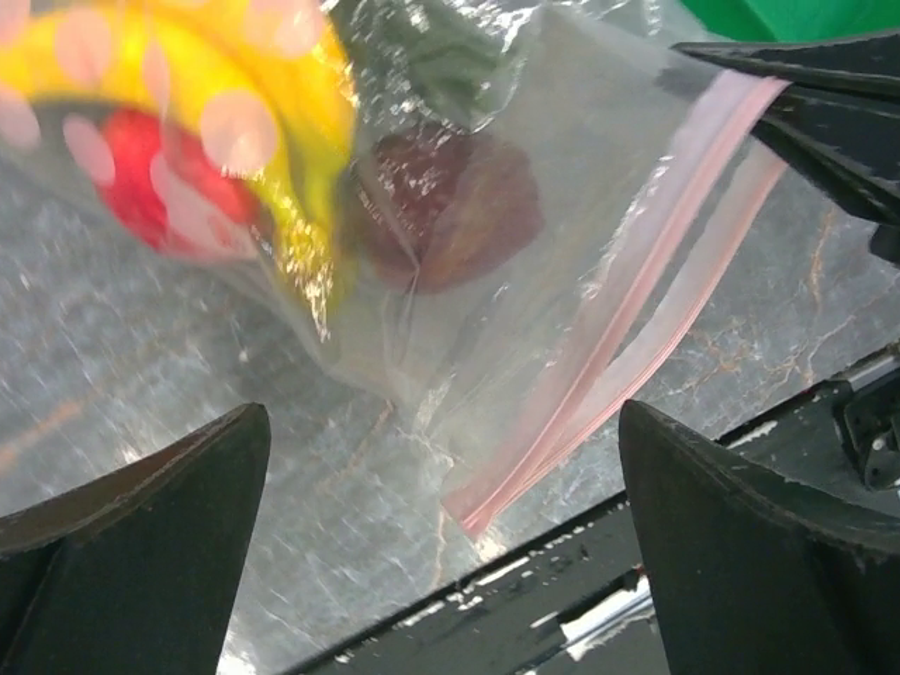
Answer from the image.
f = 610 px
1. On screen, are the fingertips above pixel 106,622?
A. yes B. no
A. yes
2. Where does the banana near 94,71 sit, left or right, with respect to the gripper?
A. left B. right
A. left
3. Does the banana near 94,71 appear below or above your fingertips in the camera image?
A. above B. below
A. above
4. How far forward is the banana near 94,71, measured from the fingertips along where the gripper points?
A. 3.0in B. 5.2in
B. 5.2in
